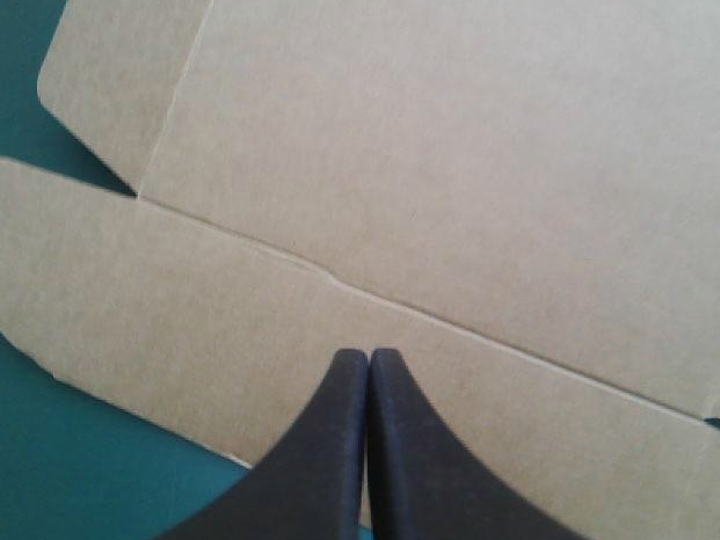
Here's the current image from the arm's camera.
[request] When you look at this photo, can you tell me which of the two, pixel (68, 70) or pixel (426, 370), is positioned farther away from the camera that took it?
[reply] pixel (68, 70)
[request] Check whether pixel (684, 139) lies at a greater depth than pixel (205, 263).
[reply] no
[request] Give the depth of pixel (535, 413) relative to the camera. Give it in centimetres. Leave out the unit.
[reply] 25.5
[request] Tell me if pixel (23, 183) is farther away than pixel (283, 329).
[reply] yes
[request] Checking: how far is pixel (205, 263) from pixel (23, 183) in centimetres? Leave out the unit.
[reply] 12.7
[request] Kindly provide the distance between pixel (68, 70) and pixel (426, 370). Give it in centimetres. Leave out the unit.
[reply] 26.4
